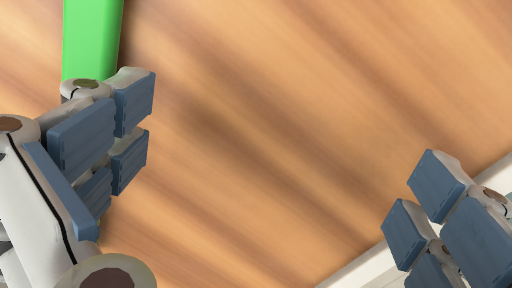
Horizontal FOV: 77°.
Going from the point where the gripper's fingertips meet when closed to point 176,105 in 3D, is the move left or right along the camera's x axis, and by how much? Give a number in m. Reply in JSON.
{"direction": "left", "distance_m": 0.053}

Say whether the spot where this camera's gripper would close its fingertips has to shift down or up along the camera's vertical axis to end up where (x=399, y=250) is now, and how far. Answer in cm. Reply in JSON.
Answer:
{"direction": "down", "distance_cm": 4.1}

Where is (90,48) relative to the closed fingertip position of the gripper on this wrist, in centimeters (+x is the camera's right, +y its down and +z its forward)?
(-8.8, -5.0, 0.2)

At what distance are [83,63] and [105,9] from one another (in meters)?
0.029

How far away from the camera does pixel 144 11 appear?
15.2cm

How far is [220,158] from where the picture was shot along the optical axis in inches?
7.29

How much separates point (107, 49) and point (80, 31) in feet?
0.044

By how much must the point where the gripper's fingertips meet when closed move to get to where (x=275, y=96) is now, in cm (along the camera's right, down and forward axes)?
(0.0, -3.0, 1.6)

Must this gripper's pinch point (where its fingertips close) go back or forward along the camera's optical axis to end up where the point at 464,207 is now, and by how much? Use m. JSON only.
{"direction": "back", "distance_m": 0.040}

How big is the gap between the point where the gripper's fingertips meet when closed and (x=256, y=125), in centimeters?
3.1

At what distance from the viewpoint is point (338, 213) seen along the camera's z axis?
0.195 metres

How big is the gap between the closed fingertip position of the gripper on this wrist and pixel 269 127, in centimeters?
2.9

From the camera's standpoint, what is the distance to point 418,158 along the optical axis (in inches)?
6.83

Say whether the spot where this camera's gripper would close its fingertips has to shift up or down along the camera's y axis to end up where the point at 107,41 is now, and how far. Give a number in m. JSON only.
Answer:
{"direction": "up", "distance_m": 0.053}

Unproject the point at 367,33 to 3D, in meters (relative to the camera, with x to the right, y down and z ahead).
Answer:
(0.051, -0.051, 0.147)

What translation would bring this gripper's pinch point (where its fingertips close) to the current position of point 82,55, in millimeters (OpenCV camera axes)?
(-93, -48, 4)

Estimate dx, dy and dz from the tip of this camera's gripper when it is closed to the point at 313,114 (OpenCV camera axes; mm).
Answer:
(20, -21, 19)

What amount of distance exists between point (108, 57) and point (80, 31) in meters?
0.016

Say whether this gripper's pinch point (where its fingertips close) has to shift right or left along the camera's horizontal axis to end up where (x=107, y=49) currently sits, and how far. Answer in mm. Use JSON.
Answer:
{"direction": "left", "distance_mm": 80}

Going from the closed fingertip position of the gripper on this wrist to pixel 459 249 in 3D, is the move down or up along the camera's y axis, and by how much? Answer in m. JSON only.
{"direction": "down", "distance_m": 0.029}
